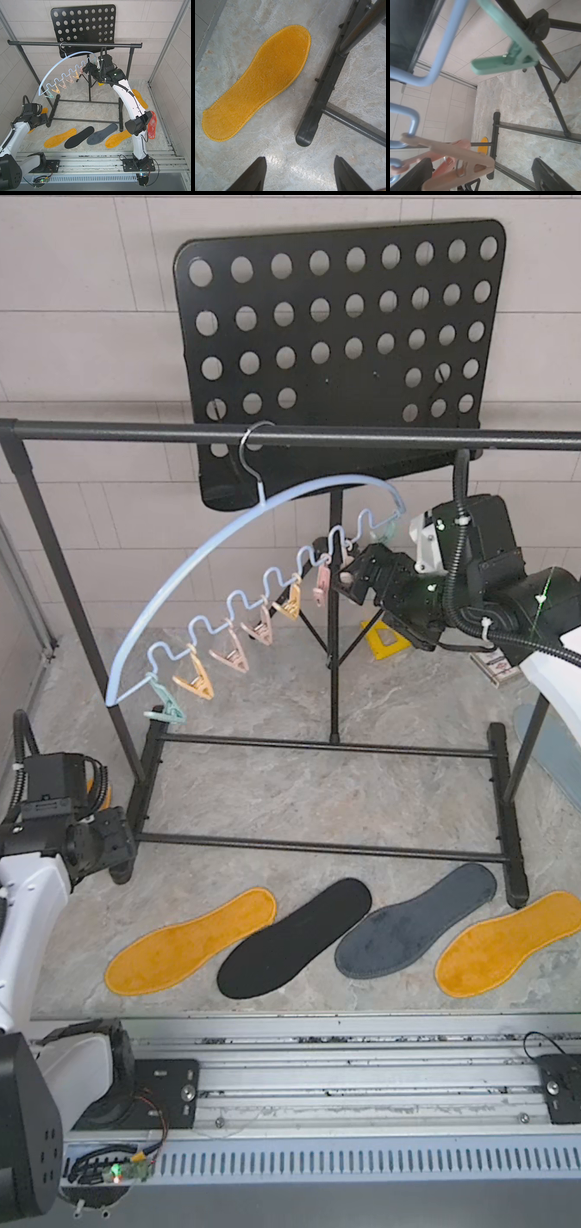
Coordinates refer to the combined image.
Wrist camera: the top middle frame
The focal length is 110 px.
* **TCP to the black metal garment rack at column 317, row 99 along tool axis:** 9.1 cm.
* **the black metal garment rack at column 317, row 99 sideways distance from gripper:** Right 2.6 cm.
